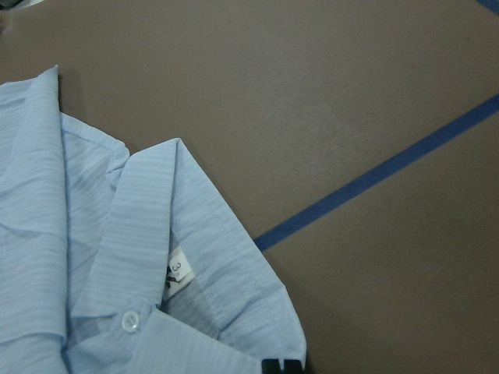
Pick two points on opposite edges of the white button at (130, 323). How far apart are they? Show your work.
Actual span ≈ 1.2 cm
Opposite edges: (130, 311), (130, 333)
Span in pixels = 333 − 311 = 22 px
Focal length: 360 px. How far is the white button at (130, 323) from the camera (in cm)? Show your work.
Depth = focal length × actual span ÷ span in pixels = 360 × 1.2 ÷ 22 = 19.6 cm
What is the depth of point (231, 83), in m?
0.29
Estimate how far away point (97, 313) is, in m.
0.21
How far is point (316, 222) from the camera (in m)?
0.22
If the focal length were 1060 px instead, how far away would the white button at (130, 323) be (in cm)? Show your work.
Depth = focal length × actual span ÷ span in pixels = 1060 × 1.2 ÷ 22 = 57.8 cm
